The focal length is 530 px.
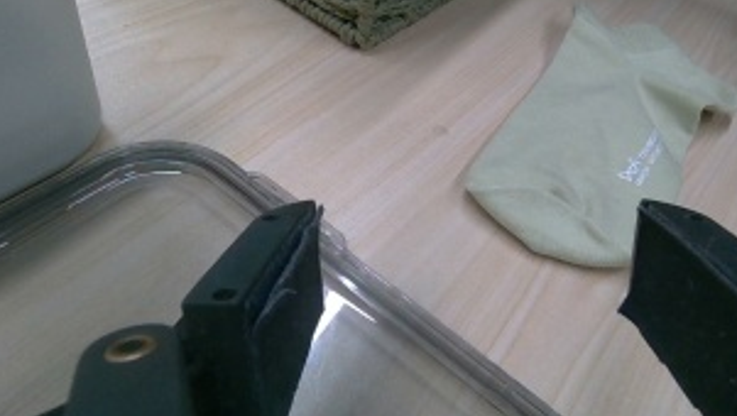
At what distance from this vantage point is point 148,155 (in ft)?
0.595

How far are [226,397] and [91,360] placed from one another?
1.7 centimetres

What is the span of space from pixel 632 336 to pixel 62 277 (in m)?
0.173

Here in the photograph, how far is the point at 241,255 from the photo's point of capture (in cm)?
8.3

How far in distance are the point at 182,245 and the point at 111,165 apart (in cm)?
3.7

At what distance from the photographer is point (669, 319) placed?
0.084m

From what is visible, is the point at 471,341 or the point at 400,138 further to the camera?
the point at 400,138

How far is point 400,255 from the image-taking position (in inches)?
6.89

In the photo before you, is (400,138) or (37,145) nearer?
(37,145)

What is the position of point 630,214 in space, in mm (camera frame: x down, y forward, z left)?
(2, 200, -103)

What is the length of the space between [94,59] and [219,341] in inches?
6.92

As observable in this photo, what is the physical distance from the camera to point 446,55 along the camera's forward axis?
0.797 ft

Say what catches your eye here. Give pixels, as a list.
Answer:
- clear plastic tray (55, 302)

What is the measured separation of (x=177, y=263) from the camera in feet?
0.530

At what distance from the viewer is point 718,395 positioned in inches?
2.82

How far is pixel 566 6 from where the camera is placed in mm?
288

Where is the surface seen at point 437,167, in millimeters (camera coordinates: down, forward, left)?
(-15, 201, -26)

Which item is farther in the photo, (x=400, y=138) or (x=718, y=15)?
(x=718, y=15)
